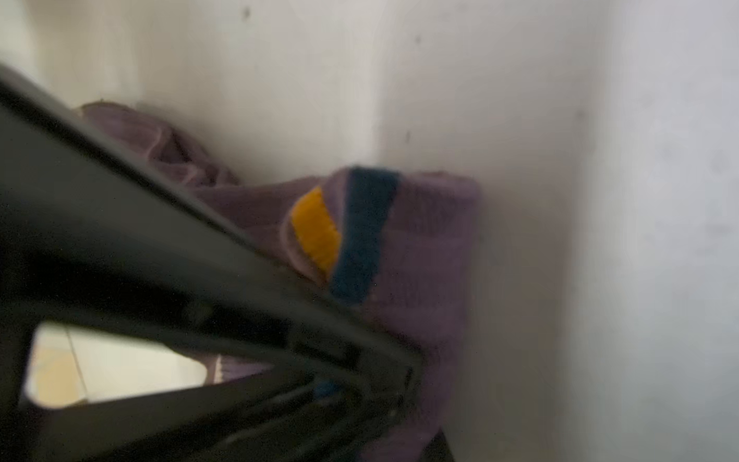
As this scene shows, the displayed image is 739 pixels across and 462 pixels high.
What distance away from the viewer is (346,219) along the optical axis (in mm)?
64

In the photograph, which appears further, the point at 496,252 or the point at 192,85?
the point at 192,85

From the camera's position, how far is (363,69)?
0.079 m

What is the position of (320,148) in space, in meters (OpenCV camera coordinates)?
(-0.013, -0.021, 0.095)

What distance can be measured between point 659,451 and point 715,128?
5.4cm

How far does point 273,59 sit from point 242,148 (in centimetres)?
3.3

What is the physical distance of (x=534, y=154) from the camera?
0.061 m

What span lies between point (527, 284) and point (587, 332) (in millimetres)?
13

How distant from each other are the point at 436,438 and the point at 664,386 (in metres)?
0.046

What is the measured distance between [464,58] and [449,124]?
0.012 meters

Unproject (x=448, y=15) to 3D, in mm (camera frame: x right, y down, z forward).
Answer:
(15, -38, 64)

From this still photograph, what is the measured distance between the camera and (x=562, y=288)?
65 millimetres

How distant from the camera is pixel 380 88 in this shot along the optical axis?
0.078 metres

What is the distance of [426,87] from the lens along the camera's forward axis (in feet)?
0.233

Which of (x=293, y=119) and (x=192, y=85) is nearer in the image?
(x=293, y=119)

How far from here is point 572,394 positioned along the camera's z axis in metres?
0.070

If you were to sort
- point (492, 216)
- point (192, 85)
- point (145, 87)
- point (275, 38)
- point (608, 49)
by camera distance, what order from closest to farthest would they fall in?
point (608, 49), point (492, 216), point (275, 38), point (192, 85), point (145, 87)

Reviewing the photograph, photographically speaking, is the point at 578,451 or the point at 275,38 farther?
the point at 275,38

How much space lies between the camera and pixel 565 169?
0.193 feet

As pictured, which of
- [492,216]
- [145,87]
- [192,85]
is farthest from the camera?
[145,87]

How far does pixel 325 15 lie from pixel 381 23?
0.017 meters

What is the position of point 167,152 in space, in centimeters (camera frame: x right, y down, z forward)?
(-7.1, -2.6, 12.8)

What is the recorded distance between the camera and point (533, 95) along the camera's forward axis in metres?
0.059
